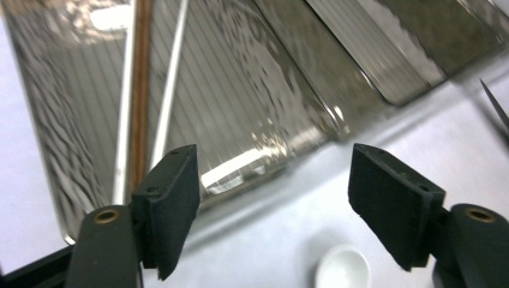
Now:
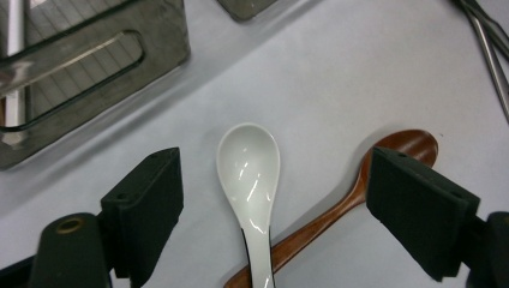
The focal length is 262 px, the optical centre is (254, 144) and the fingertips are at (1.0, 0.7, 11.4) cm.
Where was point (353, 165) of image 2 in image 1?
out of view
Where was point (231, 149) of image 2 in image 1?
[329, 268]
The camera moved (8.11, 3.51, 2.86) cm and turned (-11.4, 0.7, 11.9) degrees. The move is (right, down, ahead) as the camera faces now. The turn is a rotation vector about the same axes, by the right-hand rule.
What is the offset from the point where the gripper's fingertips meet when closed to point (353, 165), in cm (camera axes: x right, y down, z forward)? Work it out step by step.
In image 1: out of view, so can't triangulate
Estimated depth: about 19.9 cm
Right of the camera = (x - centre x) * depth / focal length = (353 - 254) * 19.9 / 262 = 7.5 cm
Down from the camera = (y - centre y) * depth / focal length = (165 - 144) * 19.9 / 262 = 1.6 cm
From the fingertips = (right, down, depth) - fingertips = (7.5, 1.6, 19.9) - (1.0, 0.7, 11.4) = (6.5, 0.9, 8.5) cm
Between the fingers? no
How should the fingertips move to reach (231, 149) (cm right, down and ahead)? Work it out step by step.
In image 1: (329, 268)
Lens distortion: small
Corrected for the turn = (329, 268) rotated by (11.4, -0.7, -11.9) degrees = (338, 193)
Disparity in x = 338 - 231 = 107 px
Pixels from centre = 338 - 254 = 84 px
Depth = (focal length * move right - pixels from centre * move ahead) / disparity = (262 * 8.11 - 84 * 2.86) / 107 = (2124.82 - 240.24) / 107 = 1884.58 / 107 = 17.6 cm
Right of the camera = (x - centre x) * depth / focal length = (231 - 254) * 17.6 / 262 = -1.5 cm
Down from the camera = (y - centre y) * depth / focal length = (149 - 144) * 17.6 / 262 = 0.3 cm
From the fingertips = (right, down, depth) - fingertips = (-1.5, 0.3, 17.6) - (1.0, 0.7, 11.4) = (-2.5, -0.4, 6.2) cm
Between the fingers? no
